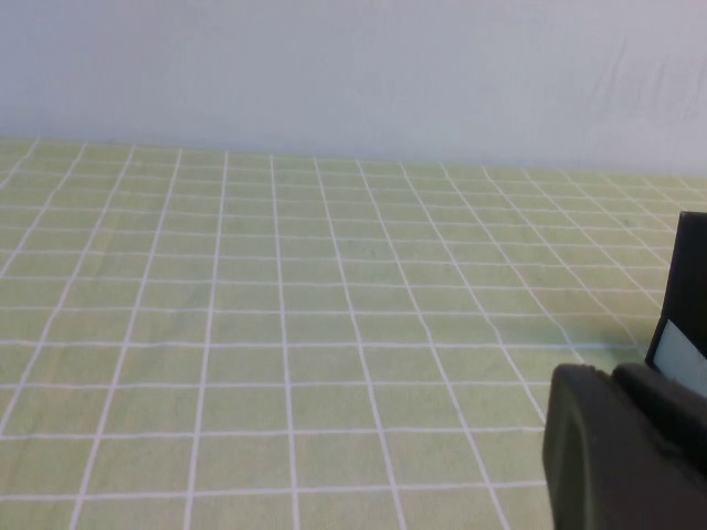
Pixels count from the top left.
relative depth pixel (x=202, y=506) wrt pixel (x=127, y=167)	-14 inches
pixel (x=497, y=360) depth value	17 inches
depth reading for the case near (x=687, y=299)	17 inches
